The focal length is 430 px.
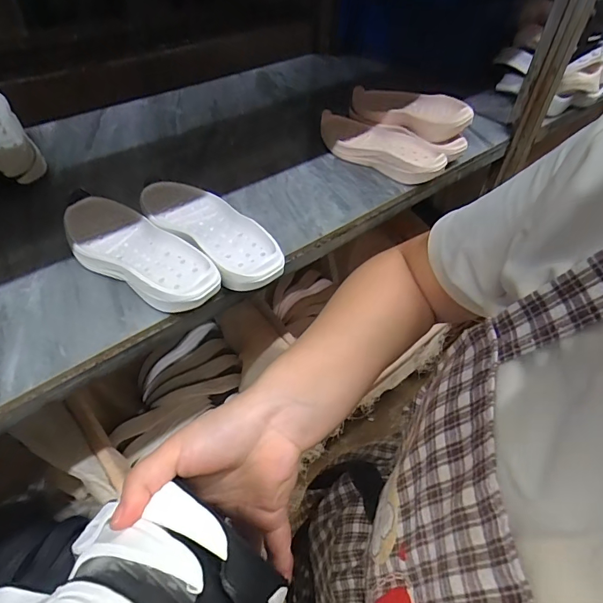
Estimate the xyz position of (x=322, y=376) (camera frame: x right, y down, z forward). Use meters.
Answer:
(0.014, 0.051, 0.292)

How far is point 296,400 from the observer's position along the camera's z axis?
0.275 meters

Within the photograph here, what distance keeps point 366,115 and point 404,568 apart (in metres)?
0.831

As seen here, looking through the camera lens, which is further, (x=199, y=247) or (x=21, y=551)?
(x=21, y=551)

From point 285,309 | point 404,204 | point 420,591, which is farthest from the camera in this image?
point 285,309

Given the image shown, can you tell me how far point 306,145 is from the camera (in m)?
0.987

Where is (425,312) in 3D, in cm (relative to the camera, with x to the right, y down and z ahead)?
(10.2, 0.9, 35.1)

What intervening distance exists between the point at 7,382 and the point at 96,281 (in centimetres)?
16.6

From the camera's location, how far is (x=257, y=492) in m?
0.271

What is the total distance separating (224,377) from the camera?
1.247 metres

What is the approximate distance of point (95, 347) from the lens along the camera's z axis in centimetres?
50.3

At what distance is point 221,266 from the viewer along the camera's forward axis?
540 millimetres

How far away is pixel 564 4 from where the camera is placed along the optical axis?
2.425 ft

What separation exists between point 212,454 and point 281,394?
2.16 inches

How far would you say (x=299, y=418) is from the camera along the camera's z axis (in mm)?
271

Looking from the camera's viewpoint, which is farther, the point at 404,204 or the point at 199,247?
the point at 404,204

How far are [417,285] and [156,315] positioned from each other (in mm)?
333

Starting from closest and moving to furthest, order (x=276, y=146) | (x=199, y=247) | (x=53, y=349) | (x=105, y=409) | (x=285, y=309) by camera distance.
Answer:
(x=53, y=349) < (x=199, y=247) < (x=276, y=146) < (x=105, y=409) < (x=285, y=309)

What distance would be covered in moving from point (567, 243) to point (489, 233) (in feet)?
0.223

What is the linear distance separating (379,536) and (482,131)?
879 millimetres

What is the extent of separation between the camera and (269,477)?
10.33 inches

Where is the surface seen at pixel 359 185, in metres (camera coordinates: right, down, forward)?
(0.104, -0.207, 0.763)
